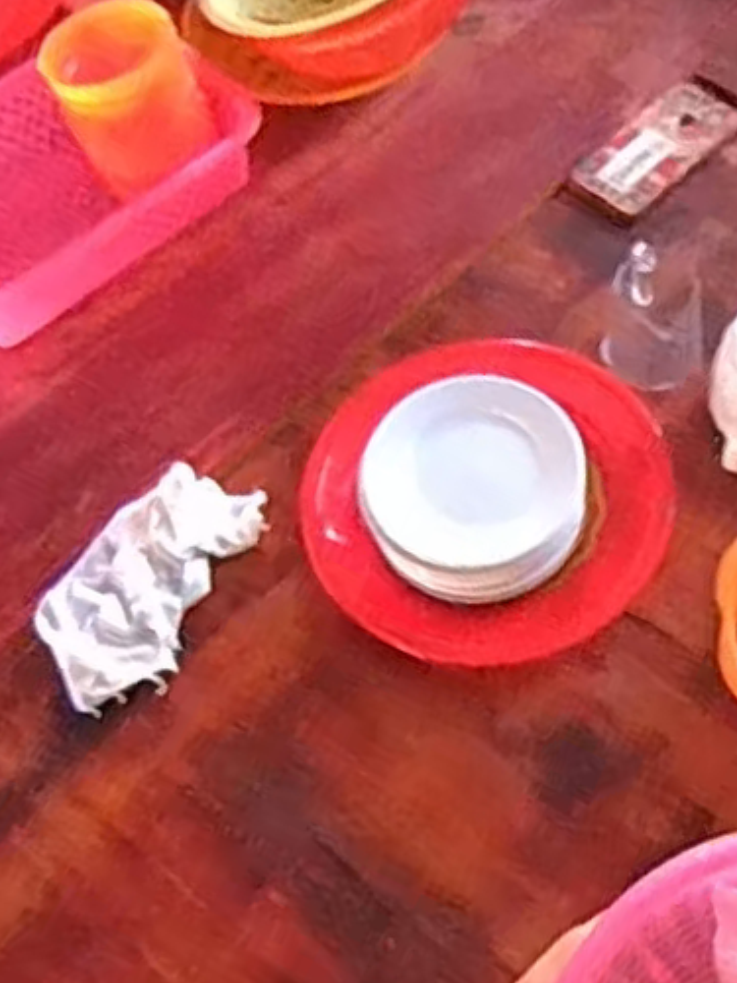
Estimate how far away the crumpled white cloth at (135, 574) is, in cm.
85.8
